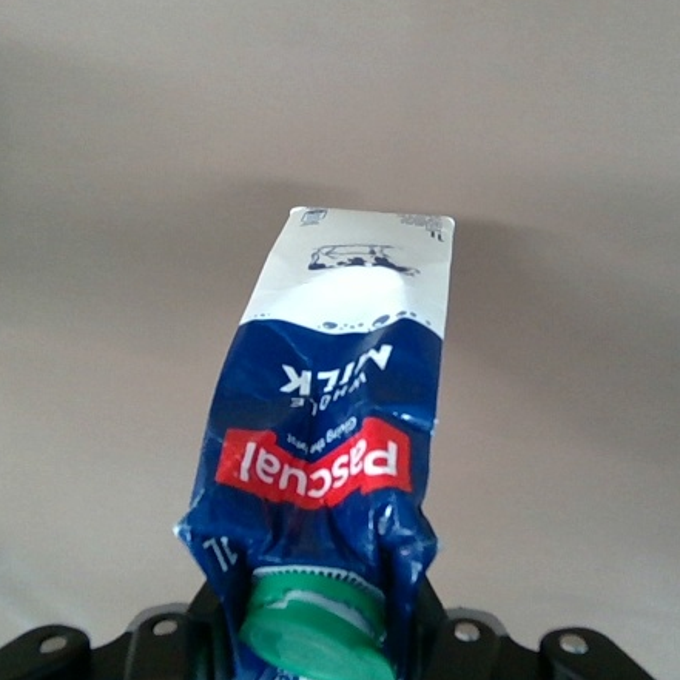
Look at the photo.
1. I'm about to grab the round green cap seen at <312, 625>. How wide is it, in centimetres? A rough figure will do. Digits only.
3
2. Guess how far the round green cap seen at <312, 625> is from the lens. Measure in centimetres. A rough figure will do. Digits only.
12
